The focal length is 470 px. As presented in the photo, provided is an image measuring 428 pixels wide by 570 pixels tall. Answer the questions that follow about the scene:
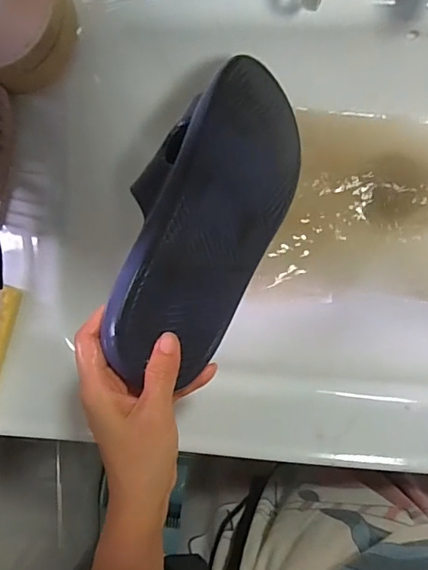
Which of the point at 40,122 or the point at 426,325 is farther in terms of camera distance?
the point at 426,325

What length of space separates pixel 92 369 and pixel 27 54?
255mm

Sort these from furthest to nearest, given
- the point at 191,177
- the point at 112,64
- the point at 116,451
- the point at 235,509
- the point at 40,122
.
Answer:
the point at 235,509
the point at 112,64
the point at 40,122
the point at 191,177
the point at 116,451

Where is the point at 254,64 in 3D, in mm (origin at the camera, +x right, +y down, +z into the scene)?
(34, -180, 413)

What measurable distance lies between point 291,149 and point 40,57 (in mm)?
216

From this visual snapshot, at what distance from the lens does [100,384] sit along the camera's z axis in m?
0.303

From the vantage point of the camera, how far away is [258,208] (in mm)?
389

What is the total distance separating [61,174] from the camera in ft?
1.482

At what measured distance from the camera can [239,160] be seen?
1.281 ft

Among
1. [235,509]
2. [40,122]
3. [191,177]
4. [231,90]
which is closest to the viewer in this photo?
[191,177]

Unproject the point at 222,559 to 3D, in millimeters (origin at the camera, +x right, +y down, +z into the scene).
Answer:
(9, 278, 451)

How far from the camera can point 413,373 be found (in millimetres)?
465

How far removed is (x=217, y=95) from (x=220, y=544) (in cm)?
43.0

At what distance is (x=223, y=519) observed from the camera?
0.534 meters

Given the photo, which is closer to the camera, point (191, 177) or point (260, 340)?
point (191, 177)

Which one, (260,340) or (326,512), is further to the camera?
(260,340)

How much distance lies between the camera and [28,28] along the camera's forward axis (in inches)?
15.21

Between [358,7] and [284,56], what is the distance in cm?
11.4

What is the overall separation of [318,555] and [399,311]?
0.267 metres

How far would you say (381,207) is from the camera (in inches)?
20.44

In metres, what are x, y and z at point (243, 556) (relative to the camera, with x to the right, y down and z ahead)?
(0.027, 0.252, 0.413)

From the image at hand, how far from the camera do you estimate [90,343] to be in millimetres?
314

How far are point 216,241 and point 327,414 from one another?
19.5 cm
